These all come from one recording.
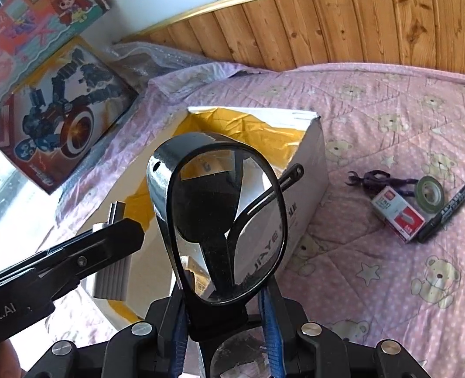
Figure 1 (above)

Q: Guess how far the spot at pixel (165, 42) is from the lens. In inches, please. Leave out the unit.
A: 30.2
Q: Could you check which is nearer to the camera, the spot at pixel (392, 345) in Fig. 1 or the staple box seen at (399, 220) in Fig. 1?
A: spot at pixel (392, 345) in Fig. 1
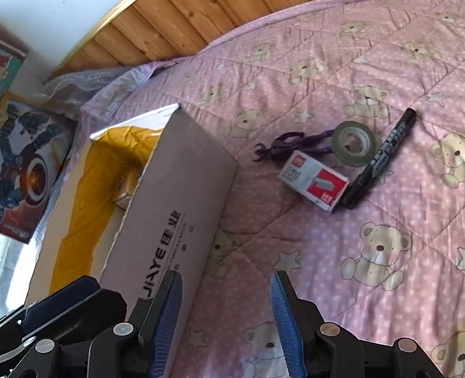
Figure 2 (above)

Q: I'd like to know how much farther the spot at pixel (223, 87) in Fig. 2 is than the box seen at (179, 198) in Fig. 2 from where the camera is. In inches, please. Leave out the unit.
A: 8.0
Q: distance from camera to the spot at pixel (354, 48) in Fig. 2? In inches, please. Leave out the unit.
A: 13.2
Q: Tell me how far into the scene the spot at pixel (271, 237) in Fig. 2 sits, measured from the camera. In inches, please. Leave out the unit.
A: 10.7
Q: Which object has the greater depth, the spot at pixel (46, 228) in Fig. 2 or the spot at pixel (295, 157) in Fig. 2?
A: spot at pixel (46, 228) in Fig. 2
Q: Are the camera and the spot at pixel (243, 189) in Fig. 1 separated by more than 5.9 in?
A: No.
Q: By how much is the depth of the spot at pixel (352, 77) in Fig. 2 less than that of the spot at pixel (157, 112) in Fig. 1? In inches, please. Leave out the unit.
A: 16.8
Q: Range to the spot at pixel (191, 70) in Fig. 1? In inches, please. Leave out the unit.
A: 28.7
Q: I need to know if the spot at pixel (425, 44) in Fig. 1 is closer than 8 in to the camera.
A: No.
